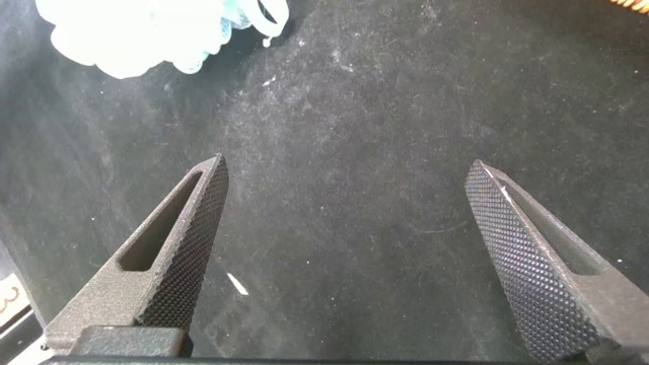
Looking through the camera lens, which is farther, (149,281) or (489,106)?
(489,106)

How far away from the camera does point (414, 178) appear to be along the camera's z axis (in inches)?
7.58

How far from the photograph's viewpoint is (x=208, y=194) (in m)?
0.111

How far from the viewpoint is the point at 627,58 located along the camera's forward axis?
158 mm

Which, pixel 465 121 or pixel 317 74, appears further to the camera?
pixel 317 74

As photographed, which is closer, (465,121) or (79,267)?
(465,121)

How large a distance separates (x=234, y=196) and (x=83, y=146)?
19.0cm

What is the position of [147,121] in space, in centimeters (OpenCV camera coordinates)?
(-15.3, -5.7, 28.6)

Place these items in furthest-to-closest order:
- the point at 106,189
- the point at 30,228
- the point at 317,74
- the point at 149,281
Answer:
the point at 30,228, the point at 106,189, the point at 317,74, the point at 149,281

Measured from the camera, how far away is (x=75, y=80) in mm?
334

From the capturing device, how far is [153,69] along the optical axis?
0.291 meters

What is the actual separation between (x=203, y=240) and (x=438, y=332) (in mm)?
141

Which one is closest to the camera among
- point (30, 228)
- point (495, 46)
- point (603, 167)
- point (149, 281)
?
point (149, 281)

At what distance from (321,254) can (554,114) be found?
0.494 ft

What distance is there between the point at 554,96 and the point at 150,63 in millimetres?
260

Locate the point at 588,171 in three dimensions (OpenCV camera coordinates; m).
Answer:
(0.131, -0.007, 0.160)

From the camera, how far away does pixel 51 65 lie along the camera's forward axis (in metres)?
0.354

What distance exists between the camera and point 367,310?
19.6 centimetres

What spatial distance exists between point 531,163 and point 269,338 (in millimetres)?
190

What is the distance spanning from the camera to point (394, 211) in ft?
0.640

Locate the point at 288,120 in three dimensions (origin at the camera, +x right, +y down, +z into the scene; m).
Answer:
(-0.023, -0.046, 0.230)

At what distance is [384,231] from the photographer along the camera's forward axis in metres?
0.196

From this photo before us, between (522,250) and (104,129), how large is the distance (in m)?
0.347
